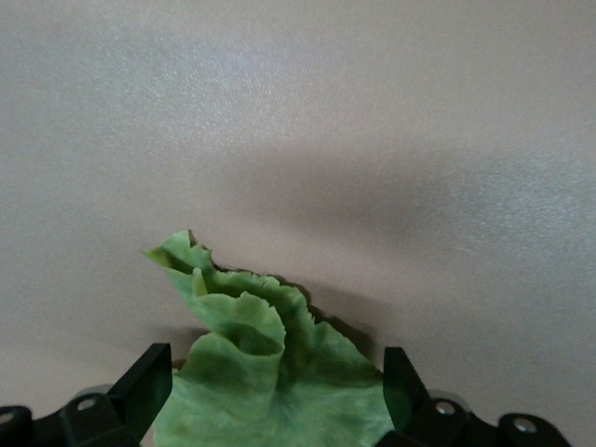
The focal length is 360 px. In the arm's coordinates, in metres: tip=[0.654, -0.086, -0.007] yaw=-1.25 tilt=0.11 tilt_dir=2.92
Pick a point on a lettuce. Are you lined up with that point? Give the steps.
Lettuce: at (269, 372)
Where the gripper would land: (278, 363)
Error right in the image ≈ -0.001 m
Error up in the image ≈ 0.010 m (as if seen from straight overhead; perspective puts the point's pixel below the landing spot)
Image right, in the arm's axes = (cos(yaw), sin(yaw)) = (cos(-1.25), sin(-1.25)) = (0.315, -0.949)
Image up, in the arm's axes = (-sin(yaw), cos(yaw)) = (0.949, 0.315)
Move = error right × image right + error up × image up = -0.001 × (0.315, -0.949) + 0.010 × (0.949, 0.315) = (0.009, 0.004) m
New position = tip + move = (0.654, -0.086) + (0.009, 0.004) = (0.663, -0.082) m
Length of the move = √(0.009² + 0.004²) = 0.010 m
Lined up (within 0.02 m)? 0.010 < 0.02, so yes
